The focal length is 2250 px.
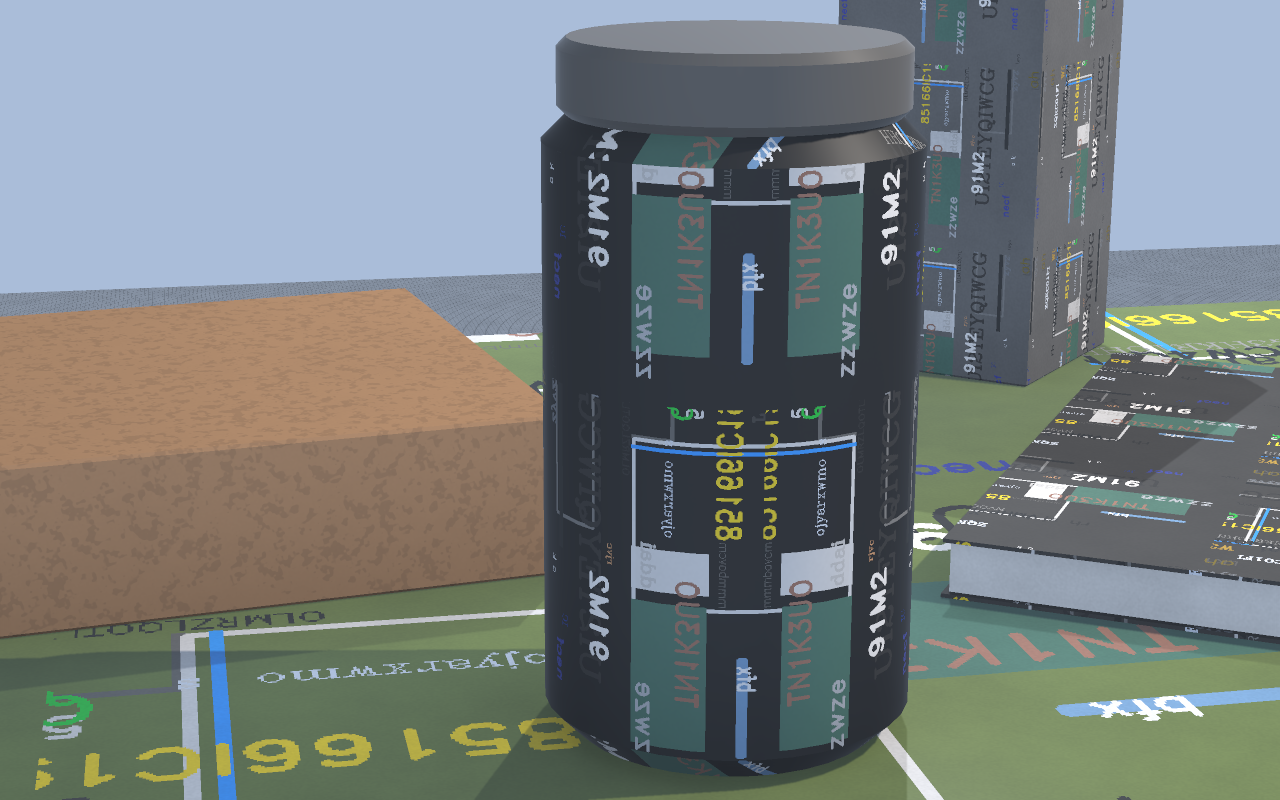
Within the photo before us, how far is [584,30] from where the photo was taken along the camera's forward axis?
0.445 meters

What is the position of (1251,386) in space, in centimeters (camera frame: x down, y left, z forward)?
(-0.4, -18.5, 67.9)

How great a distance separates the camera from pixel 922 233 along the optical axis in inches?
17.15

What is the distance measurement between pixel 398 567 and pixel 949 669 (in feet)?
0.444

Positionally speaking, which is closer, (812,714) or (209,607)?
(812,714)

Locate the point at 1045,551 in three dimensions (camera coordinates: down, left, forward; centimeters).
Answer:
(3.6, -9.5, 52.8)

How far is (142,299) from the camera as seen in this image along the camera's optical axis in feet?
16.326

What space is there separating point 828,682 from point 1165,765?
0.234ft

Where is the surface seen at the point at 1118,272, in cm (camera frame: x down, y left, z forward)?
(-30.0, -112.7, 529.8)

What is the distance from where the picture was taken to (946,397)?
0.724 meters

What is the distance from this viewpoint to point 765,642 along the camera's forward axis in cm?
42.8

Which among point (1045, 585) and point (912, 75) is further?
point (1045, 585)

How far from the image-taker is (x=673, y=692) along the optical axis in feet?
1.418

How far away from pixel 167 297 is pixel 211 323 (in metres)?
4.458

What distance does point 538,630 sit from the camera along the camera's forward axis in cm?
51.9

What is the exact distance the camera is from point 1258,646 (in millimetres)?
510

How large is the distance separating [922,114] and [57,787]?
400 mm

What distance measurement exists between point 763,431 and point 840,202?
0.146ft

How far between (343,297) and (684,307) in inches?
11.07

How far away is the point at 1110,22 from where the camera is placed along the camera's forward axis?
0.757 m
